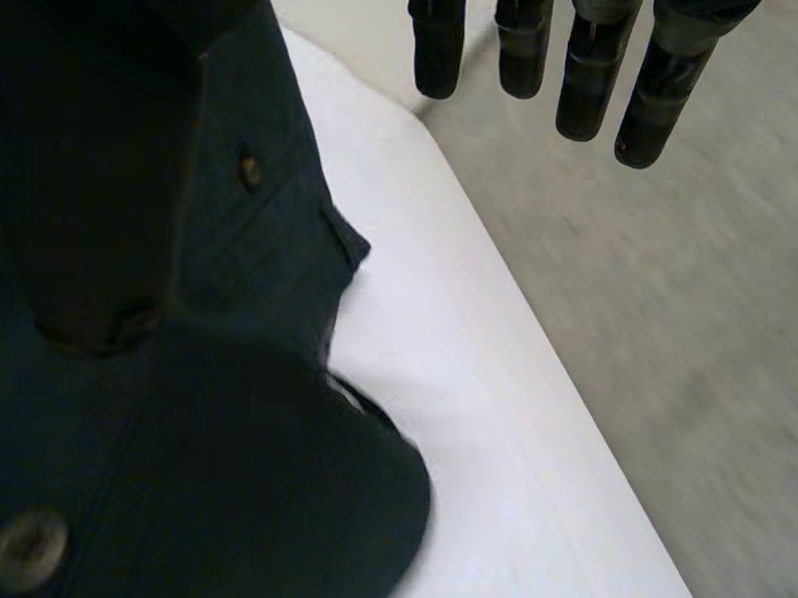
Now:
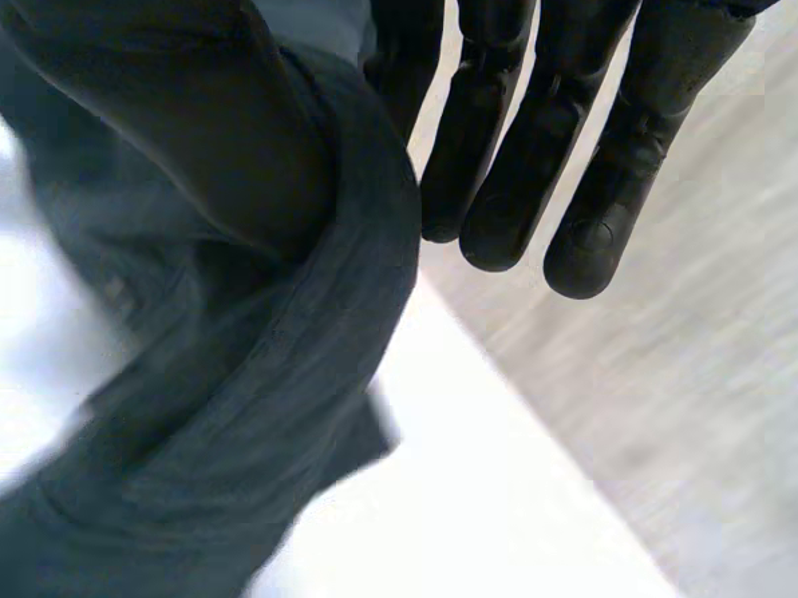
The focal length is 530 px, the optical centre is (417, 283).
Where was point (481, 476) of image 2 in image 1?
[595, 582]
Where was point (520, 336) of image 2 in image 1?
[664, 409]
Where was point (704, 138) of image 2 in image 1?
out of view
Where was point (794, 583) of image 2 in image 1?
out of view
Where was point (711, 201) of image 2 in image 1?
out of view
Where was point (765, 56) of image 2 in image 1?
out of view
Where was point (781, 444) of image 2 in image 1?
out of view
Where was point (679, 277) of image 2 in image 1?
out of view
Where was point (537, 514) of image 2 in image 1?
out of view
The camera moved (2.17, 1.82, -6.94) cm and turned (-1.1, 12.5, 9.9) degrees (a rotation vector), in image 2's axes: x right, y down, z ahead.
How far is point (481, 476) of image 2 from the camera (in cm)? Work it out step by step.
Match in image 1: (595, 582)
Lens distortion: small
With the camera's turn undone = (595, 582) rotated by (1.1, -12.5, -9.9) degrees = (517, 530)
Shift in y = 530 − 476 = 54 px
Pixels from centre = 530 − 283 = 247 px
Depth = (focal length × move down − pixels from centre × move ahead) / shift = (530 × 1.82 − 247 × (-6.94)) / 54 = (964.6 − (-1714.18)) / 54 = 2678.78 / 54 = 49.6 cm
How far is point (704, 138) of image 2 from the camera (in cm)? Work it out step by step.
Match in image 1: out of view, so can't triangulate
Estimated depth ≈ 56.4 cm
